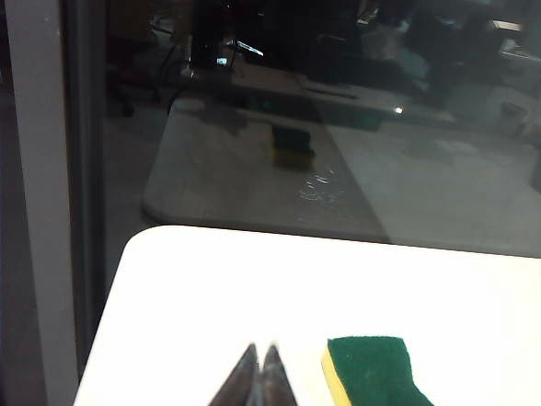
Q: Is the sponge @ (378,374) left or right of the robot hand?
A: right
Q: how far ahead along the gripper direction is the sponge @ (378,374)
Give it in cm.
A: 14.7
